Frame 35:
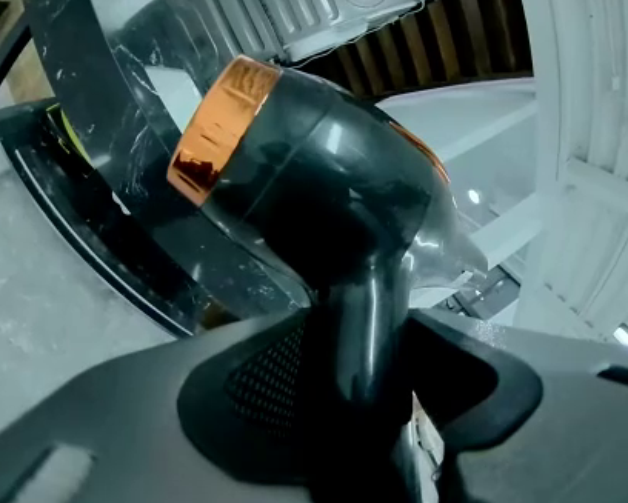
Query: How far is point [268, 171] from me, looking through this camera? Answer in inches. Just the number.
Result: 3.4
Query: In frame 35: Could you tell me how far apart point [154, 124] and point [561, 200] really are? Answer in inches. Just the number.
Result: 100.6
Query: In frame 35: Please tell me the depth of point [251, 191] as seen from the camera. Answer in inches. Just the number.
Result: 3.6
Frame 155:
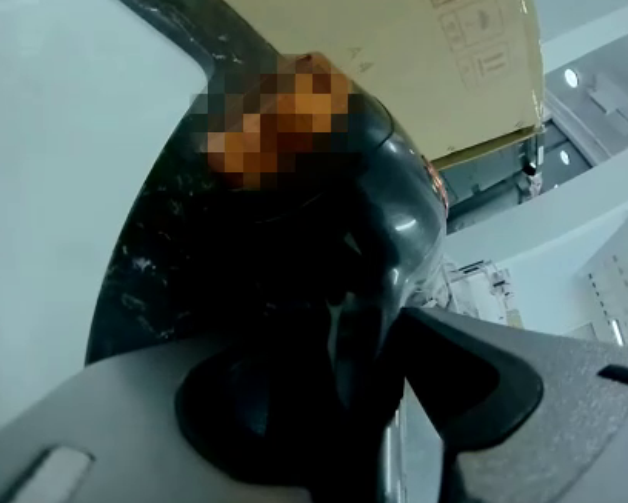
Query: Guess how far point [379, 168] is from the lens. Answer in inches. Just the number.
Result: 2.8
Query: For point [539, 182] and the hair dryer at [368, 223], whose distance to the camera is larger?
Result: point [539, 182]
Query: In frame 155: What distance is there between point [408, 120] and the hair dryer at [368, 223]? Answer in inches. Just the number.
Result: 12.0
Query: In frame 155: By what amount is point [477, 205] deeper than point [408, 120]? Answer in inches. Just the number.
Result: 34.2
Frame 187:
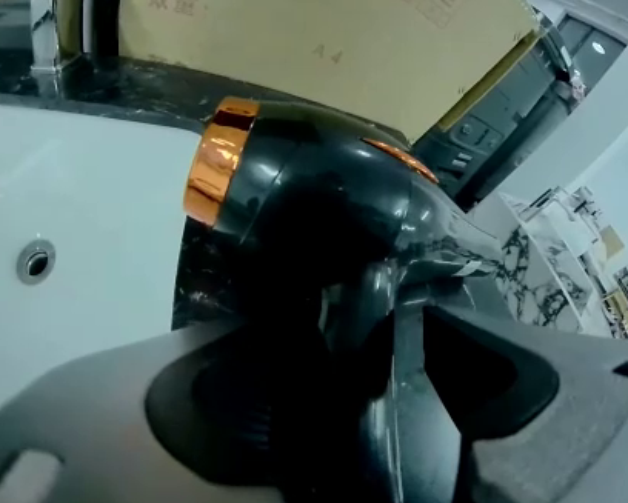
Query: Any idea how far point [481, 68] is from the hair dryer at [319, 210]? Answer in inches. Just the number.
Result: 15.2
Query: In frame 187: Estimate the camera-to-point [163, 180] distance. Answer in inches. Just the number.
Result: 6.3
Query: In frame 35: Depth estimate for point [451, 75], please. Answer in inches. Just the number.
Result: 54.3
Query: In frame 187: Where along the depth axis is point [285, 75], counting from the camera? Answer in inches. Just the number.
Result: 9.7
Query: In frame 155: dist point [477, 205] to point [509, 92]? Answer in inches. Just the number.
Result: 47.1
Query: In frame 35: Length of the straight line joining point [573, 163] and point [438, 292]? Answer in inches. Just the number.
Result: 60.4
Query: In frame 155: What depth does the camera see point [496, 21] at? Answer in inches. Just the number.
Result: 4.7
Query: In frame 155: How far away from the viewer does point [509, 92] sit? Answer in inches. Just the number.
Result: 7.9
